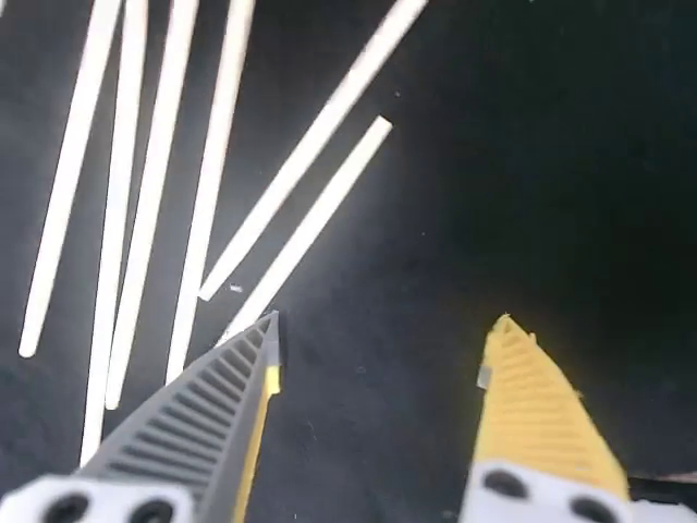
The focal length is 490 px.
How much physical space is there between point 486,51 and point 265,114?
0.065 meters

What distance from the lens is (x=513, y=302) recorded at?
15.7 cm

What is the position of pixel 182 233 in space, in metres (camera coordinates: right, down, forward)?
(-0.050, -0.007, 0.162)

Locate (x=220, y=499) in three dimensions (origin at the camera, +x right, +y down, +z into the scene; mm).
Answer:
(-18, 38, 78)

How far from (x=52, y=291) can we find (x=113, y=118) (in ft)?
0.215

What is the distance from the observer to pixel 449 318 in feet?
0.527

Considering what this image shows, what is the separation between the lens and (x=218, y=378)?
10.2 centimetres

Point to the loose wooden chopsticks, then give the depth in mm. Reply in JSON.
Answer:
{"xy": [306, 229], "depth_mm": 157}

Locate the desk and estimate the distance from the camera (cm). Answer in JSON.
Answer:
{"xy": [523, 163], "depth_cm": 14.5}

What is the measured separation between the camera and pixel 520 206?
0.149m

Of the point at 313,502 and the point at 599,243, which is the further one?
the point at 313,502

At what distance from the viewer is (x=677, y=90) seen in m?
0.136

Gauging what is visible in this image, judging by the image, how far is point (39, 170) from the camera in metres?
0.161

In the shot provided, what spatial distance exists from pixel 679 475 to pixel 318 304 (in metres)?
0.137

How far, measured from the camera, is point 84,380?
182 millimetres

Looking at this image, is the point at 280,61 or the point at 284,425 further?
the point at 284,425

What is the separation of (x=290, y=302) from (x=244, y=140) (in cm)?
5.4

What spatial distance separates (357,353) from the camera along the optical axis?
0.168 m
